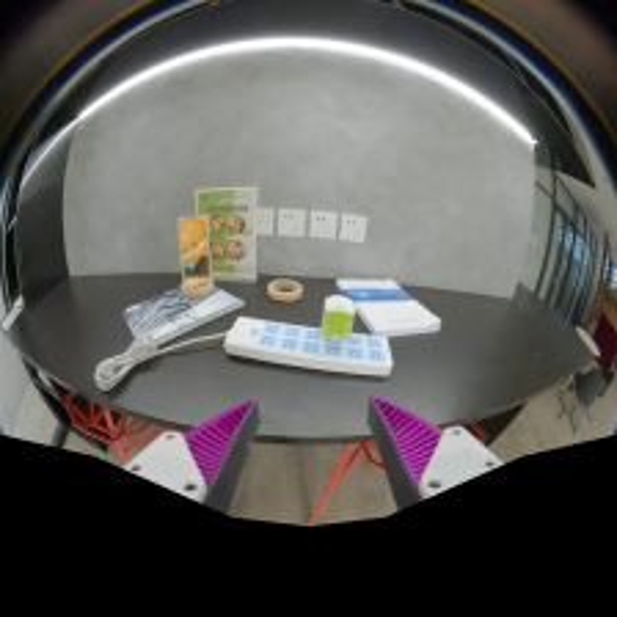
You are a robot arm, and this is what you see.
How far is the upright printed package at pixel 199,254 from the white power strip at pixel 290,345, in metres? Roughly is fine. approx 0.38 metres
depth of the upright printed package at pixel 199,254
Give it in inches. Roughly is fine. 24 inches or so.
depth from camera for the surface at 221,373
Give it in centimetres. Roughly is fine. It's roughly 42 centimetres from the lens.
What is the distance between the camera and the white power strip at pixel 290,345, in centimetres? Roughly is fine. Looks like 45 centimetres.
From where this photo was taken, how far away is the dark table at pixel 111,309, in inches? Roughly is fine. 22 inches, roughly.
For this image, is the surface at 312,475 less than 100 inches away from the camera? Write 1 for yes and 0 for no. 1
